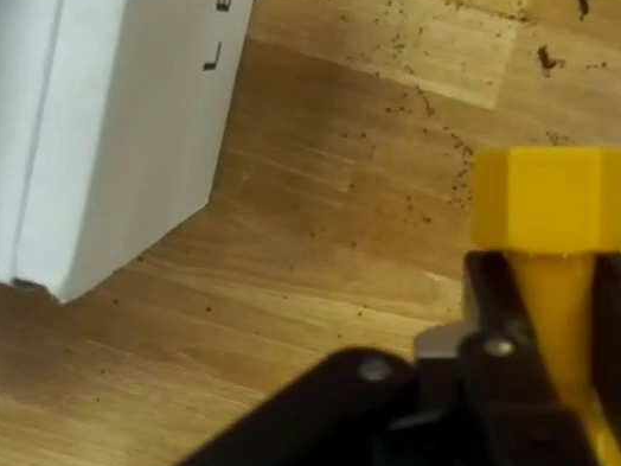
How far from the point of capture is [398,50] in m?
0.26

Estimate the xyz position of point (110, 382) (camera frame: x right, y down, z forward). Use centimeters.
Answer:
(-6.5, 4.9, 29.4)

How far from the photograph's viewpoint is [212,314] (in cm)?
28.6

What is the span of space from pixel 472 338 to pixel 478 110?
0.15 m

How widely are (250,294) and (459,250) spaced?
0.224 ft

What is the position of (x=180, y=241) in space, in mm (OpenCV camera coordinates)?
(-41, 2, 281)

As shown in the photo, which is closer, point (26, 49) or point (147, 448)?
point (26, 49)

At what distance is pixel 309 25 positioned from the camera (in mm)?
263

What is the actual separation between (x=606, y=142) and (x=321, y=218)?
0.09m

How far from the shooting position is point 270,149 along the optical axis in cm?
27.3

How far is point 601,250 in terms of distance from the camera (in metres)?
0.16

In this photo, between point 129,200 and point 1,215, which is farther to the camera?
point 129,200

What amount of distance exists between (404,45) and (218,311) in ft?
0.34

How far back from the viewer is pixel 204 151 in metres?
0.24

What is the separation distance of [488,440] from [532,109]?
181 mm

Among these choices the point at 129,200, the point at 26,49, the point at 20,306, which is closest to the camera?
the point at 26,49

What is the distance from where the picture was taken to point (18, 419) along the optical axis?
0.30 m

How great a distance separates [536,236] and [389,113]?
0.12 meters

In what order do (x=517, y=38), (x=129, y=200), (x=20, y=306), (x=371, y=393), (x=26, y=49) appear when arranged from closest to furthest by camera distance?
(x=371, y=393), (x=26, y=49), (x=129, y=200), (x=517, y=38), (x=20, y=306)

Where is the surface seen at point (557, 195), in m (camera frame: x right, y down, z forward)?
(0.046, -0.007, 0.157)

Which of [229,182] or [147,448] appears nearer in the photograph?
[229,182]

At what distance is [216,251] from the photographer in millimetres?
281

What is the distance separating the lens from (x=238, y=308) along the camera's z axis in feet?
0.93
